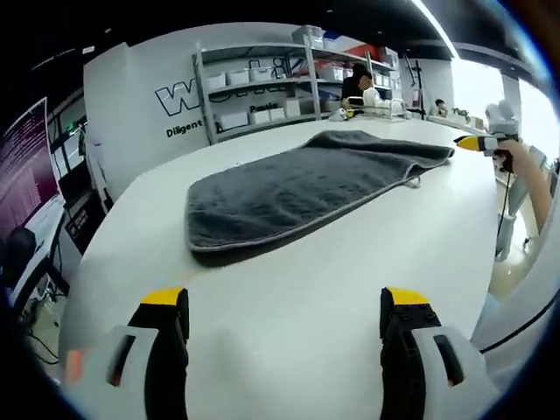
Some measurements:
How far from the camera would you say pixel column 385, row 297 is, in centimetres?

9.2 centimetres

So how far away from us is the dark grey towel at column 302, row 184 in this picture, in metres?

0.322 metres

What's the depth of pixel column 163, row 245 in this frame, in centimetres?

23.9 centimetres

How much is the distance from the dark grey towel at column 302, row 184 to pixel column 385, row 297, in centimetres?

25.2 centimetres

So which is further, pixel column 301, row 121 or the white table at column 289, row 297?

pixel column 301, row 121

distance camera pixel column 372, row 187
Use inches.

11.0 inches

